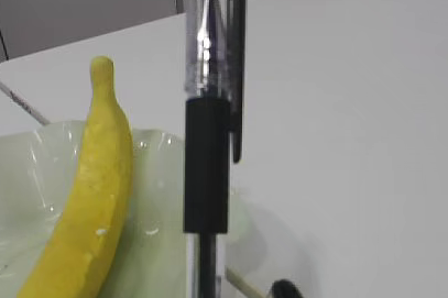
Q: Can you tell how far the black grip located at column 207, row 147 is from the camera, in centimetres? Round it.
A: 10
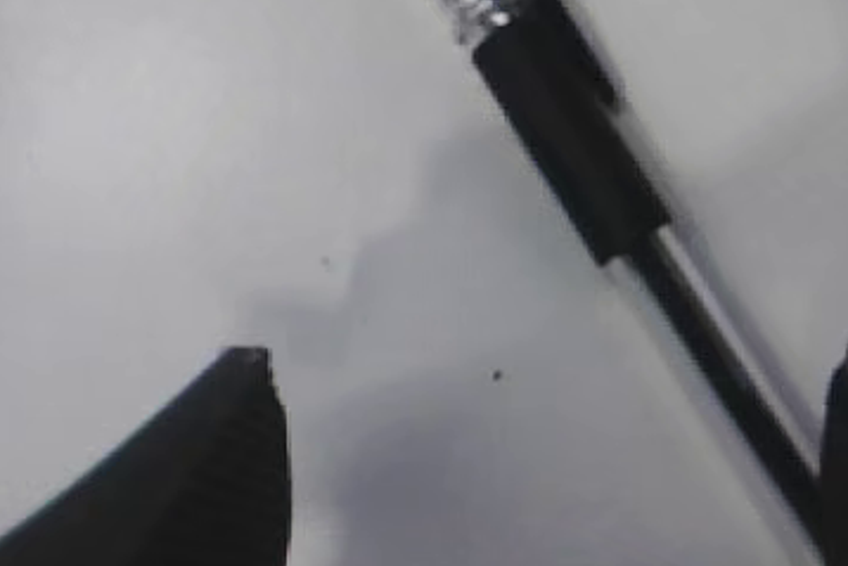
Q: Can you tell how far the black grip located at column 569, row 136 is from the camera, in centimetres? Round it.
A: 14
